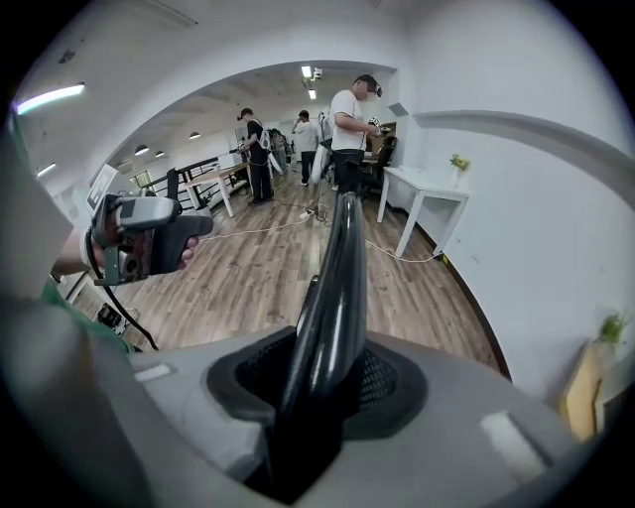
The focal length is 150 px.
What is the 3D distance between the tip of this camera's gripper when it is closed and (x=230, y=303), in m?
1.347

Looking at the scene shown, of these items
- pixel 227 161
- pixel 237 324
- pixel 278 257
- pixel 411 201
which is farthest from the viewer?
pixel 227 161

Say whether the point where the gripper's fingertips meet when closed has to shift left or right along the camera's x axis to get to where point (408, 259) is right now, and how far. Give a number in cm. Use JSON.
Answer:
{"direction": "right", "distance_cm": 97.5}

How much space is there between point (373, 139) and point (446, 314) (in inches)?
165.15

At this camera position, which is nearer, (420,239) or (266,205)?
(420,239)

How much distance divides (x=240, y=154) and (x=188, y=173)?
1.100 meters

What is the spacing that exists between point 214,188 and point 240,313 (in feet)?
11.916

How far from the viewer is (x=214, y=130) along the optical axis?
479.3 centimetres

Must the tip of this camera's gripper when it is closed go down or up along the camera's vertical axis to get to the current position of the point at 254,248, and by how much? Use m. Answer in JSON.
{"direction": "up", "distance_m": 0.110}

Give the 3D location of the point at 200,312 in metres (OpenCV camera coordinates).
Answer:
(-1.043, 0.519, 1.070)

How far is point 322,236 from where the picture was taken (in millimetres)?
1846

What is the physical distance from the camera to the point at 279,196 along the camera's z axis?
3.035m

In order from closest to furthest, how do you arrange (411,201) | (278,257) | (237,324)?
(237,324), (278,257), (411,201)

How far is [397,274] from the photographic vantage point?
133.9 cm

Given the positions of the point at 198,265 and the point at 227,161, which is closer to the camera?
the point at 198,265

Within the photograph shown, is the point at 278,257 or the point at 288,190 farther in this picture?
the point at 288,190

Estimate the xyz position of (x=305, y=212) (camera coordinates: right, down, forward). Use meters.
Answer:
(-0.226, -0.658, 2.371)

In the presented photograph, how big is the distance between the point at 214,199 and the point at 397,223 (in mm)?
3784

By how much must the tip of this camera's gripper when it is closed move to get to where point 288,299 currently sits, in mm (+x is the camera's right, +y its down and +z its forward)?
(-247, 325, 1083)

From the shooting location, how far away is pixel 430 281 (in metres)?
1.241

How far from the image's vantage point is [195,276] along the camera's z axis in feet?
4.554

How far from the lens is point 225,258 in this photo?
1600mm

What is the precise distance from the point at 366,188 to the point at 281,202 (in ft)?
5.390

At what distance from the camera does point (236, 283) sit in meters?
1.320

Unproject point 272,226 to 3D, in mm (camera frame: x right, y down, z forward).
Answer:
(-673, -384, 2085)

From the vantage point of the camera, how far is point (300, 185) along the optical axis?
3655mm

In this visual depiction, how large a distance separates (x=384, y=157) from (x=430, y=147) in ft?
2.404
